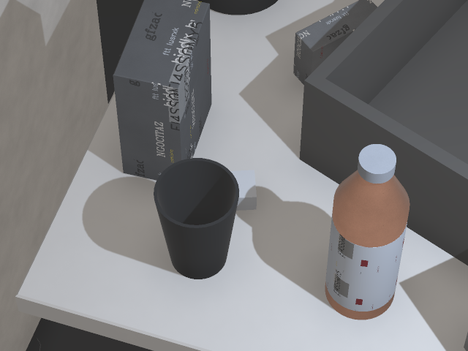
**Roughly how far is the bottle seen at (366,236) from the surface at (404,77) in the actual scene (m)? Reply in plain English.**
The distance from the bottle seen at (366,236) to the surface at (404,77) is 0.31 m.

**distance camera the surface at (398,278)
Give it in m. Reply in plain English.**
The scene depth at the surface at (398,278) is 1.32 m.

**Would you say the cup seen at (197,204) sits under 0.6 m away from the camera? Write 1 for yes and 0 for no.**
0

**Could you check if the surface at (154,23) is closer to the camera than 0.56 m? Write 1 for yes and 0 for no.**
0

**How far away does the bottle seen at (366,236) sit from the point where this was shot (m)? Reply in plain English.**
The distance from the camera to the bottle seen at (366,236) comes out to 1.19 m.

